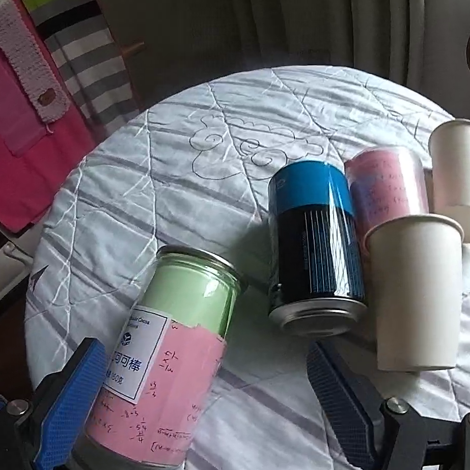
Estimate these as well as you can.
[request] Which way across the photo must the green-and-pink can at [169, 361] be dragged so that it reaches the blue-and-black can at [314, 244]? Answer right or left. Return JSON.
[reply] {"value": "right"}
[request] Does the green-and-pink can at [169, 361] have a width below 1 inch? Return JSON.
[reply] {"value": false}
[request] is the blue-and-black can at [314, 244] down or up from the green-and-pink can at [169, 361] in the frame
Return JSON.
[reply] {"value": "up"}
